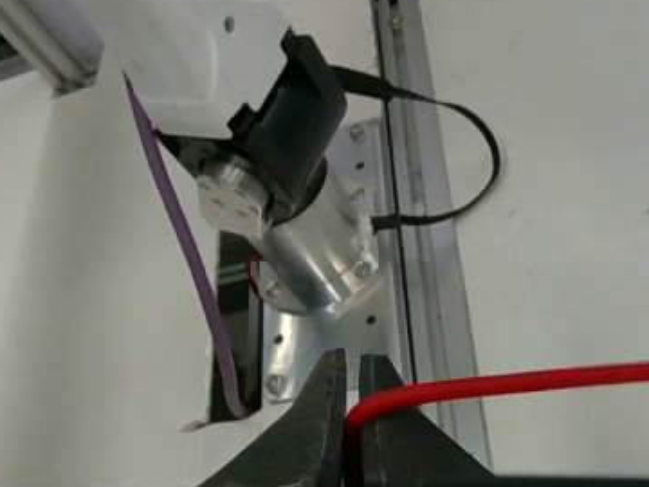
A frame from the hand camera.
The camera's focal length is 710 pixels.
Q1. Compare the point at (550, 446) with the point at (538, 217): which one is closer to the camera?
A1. point at (550, 446)

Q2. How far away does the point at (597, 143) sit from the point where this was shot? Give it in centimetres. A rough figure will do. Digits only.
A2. 44

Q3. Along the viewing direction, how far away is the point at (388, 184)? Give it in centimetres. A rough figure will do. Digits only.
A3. 47

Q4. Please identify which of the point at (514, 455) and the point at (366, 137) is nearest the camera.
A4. point at (514, 455)

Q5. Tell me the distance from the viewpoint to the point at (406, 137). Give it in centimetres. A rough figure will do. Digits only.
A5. 50

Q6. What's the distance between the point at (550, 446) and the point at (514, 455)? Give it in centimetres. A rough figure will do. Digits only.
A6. 2

